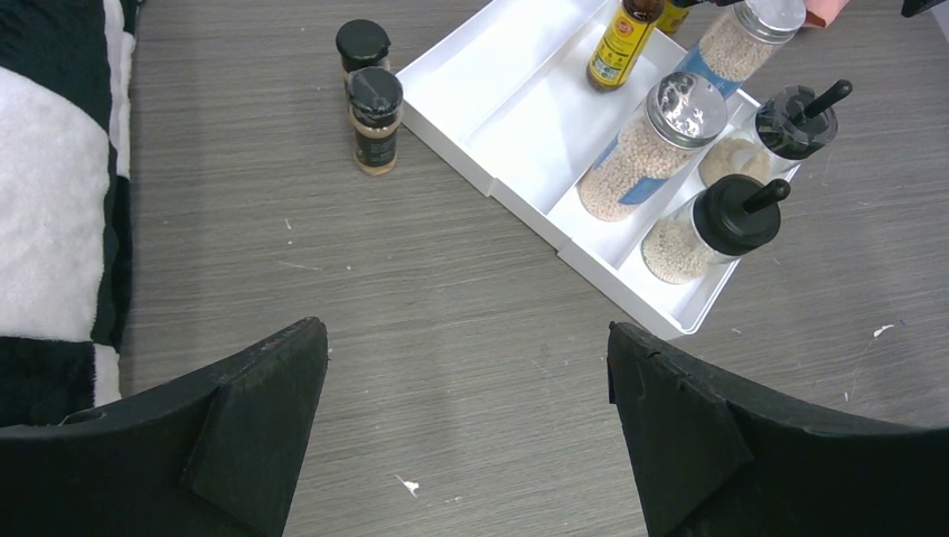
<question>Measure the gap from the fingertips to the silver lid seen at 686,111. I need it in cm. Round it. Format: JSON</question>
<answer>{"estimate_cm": 28}</answer>
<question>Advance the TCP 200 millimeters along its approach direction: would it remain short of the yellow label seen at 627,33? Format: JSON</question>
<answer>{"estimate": true}</answer>
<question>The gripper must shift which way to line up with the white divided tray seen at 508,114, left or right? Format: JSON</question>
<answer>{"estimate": "right"}</answer>
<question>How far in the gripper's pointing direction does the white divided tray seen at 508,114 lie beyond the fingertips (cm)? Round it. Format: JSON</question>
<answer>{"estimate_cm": 36}</answer>
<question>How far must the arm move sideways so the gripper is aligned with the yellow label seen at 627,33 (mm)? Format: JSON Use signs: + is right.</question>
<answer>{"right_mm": 145}</answer>
